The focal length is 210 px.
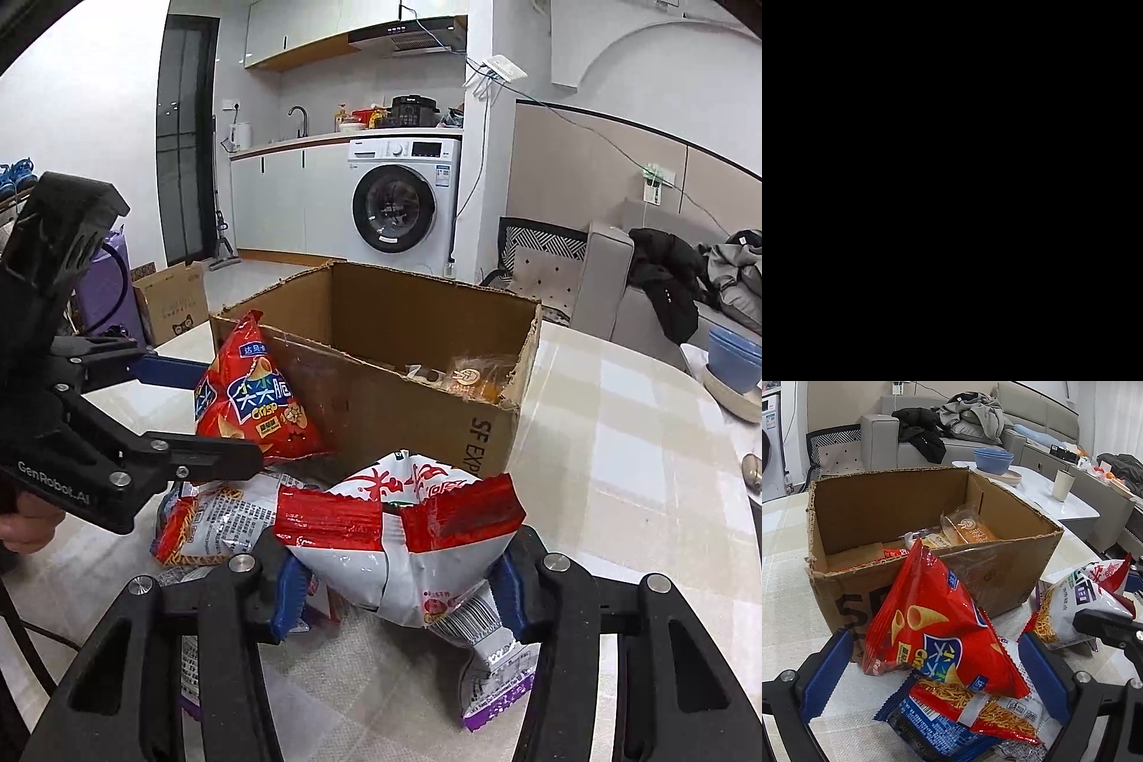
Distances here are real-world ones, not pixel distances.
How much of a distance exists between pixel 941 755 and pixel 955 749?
0.54 inches

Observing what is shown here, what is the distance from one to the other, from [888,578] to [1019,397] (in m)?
4.027

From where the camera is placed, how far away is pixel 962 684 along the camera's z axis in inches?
4.91

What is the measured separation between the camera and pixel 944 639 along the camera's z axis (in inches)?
4.83

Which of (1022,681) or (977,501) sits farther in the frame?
(977,501)

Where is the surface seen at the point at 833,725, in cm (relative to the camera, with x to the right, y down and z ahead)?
(-11.7, 15.8, 15.1)

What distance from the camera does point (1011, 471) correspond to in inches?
38.77

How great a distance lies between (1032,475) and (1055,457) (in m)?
0.550

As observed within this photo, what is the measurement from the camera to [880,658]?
0.134 metres

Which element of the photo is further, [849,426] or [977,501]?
[849,426]

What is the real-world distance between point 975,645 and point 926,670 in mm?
34

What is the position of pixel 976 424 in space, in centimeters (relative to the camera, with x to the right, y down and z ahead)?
(32.5, -180.3, 218.8)

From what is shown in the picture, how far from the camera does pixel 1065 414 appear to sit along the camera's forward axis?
3.083m

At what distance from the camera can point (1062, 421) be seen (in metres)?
3.173

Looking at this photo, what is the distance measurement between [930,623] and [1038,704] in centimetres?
11.4

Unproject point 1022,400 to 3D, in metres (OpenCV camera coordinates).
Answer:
(1.264, -2.892, 2.668)

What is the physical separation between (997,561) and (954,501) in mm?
208

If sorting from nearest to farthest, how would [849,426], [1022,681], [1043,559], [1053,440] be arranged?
[1022,681], [1043,559], [849,426], [1053,440]

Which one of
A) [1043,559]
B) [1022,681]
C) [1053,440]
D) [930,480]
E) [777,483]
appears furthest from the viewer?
[1053,440]

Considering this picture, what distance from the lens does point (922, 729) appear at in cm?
14.1

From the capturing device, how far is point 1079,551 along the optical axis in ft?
1.575

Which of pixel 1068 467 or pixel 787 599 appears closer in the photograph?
pixel 787 599

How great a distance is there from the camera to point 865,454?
5.580 feet
